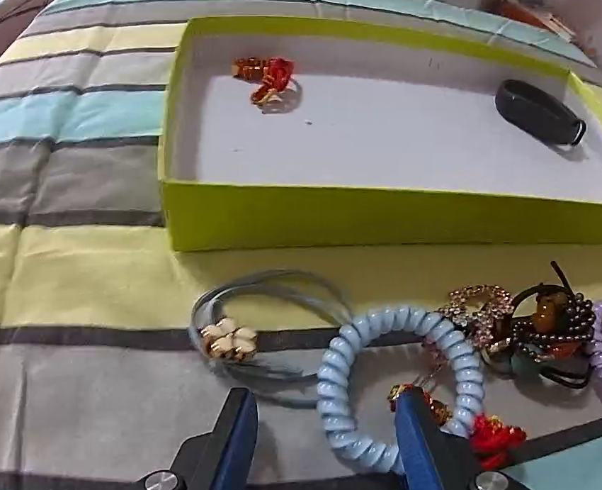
Query: What's farther from the viewpoint: the point at (183,186) or the point at (240,427)?
Result: The point at (183,186).
Query: Ranking the point at (172,24) and the point at (591,229) by distance from the camera, which comes out farther?
Result: The point at (172,24).
Query: Does the point at (90,257) appear closer to the camera than the point at (361,26) in this picture? Reply YES or NO.
Result: YES.
Query: Taking depth into account, what's the distance between the point at (361,26) and the point at (591,229)? Round it.
Result: 0.18 m.
Query: How far is the point at (90,257) away from the point at (240,427)? Round it.
Result: 0.10 m.
